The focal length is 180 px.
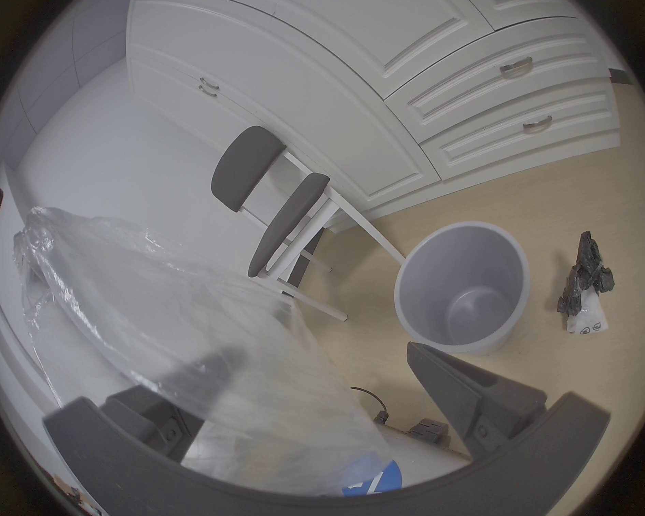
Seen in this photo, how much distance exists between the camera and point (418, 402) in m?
0.336

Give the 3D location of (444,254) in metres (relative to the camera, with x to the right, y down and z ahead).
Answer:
(0.257, -0.008, 0.330)

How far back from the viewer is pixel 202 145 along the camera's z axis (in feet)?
2.989

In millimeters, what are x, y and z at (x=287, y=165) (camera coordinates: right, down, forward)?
(-171, -456, 803)

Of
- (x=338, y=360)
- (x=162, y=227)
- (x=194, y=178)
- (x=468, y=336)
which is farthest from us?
(x=194, y=178)

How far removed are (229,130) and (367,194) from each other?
759 mm

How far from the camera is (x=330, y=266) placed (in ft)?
3.503

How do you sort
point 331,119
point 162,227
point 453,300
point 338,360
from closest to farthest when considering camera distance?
point 453,300 → point 331,119 → point 338,360 → point 162,227

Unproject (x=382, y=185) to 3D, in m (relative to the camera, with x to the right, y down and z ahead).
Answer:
(0.261, -0.318, 0.722)

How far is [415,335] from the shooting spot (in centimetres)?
24.1

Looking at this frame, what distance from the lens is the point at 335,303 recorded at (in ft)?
2.739

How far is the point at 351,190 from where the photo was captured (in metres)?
0.826

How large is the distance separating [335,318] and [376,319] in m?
0.224

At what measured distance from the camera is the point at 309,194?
1.475ft

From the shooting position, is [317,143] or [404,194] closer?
[317,143]

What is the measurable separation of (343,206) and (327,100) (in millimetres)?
384

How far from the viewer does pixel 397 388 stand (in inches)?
15.80

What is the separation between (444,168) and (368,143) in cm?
29.5

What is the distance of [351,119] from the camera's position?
512 millimetres

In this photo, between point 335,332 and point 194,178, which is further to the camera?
point 194,178

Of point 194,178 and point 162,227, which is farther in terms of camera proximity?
point 194,178

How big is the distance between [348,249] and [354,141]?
57.5 centimetres

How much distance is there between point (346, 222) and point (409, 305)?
832 millimetres
